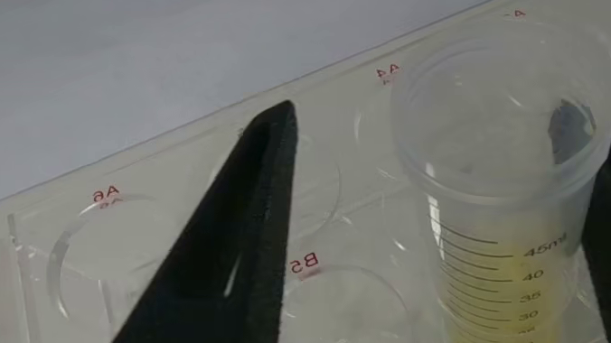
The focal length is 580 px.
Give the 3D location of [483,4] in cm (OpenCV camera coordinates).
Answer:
(7.5, -7.0, 23.4)

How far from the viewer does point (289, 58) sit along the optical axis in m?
0.24

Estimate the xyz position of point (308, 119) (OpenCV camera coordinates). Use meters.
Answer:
(0.002, -0.020, 0.225)

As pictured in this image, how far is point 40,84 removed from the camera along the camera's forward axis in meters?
0.26

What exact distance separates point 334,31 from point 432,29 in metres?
0.04

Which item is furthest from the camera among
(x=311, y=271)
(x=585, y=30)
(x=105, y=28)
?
(x=105, y=28)

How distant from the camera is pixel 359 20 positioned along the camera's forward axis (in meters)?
0.24

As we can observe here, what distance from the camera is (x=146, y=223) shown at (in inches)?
8.70

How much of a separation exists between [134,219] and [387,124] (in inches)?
3.89

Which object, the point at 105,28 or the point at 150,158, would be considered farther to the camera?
the point at 105,28

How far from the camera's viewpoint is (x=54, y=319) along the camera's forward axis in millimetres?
212

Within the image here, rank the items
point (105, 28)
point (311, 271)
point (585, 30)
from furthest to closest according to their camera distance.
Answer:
point (105, 28) > point (585, 30) > point (311, 271)

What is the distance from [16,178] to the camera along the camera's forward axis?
23.8 centimetres

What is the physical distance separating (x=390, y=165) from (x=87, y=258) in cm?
11.2

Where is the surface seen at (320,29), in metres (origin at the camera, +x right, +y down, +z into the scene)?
(0.007, -0.060, 0.243)

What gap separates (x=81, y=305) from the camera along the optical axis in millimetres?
212

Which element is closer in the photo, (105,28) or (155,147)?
(155,147)

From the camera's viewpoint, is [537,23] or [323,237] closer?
[323,237]

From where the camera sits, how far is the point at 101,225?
0.735ft

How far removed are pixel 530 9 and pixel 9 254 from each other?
8.67 inches

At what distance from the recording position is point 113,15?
0.27 meters

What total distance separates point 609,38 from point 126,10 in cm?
20.6

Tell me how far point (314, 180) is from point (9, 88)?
0.14 metres
